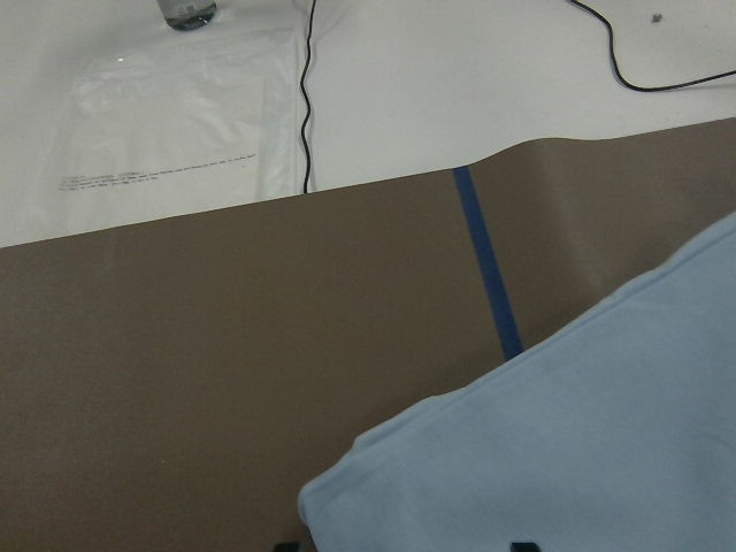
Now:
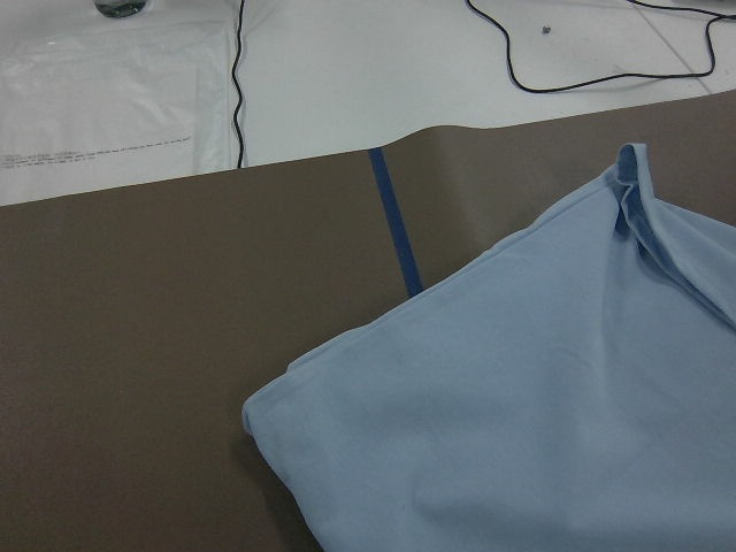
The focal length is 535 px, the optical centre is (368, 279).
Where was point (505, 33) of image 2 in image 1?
[607, 25]
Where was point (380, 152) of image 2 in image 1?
[466, 171]
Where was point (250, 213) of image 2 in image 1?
[313, 246]
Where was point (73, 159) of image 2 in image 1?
[136, 179]
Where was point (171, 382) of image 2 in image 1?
[219, 453]
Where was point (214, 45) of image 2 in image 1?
[282, 54]
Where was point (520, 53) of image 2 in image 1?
[626, 46]
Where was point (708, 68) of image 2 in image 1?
out of view
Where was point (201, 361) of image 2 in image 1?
[254, 428]
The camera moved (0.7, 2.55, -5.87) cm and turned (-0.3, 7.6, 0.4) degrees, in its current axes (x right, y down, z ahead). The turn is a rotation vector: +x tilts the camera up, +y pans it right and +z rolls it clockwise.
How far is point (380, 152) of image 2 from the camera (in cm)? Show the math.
Match in image 1: (466, 171)
Lens distortion: small
Corrected for the turn = (466, 171) rotated by (0.3, -7.6, -0.4) degrees = (393, 169)
Disparity in y = 169 - 152 = 17 px
Pixels from centre = 169 - 279 = -110 px
Depth = (focal length * move down - pixels from centre * move ahead) / disparity = (535 * 2.55 - (-110) * (-5.87)) / 17 = (1364.25 - 645.7) / 17 = 718.55 / 17 = 42.3 cm
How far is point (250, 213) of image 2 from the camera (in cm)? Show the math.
Match in image 1: (313, 246)
Lens distortion: small
Corrected for the turn = (313, 246) rotated by (0.3, -7.6, -0.4) degrees = (240, 243)
Disparity in y = 243 - 213 = 30 px
Pixels from centre = 243 - 279 = -36 px
Depth = (focal length * move down - pixels from centre * move ahead) / disparity = (535 * 2.55 - (-36) * (-5.87)) / 30 = (1364.25 - 211.32) / 30 = 1152.93 / 30 = 38.4 cm
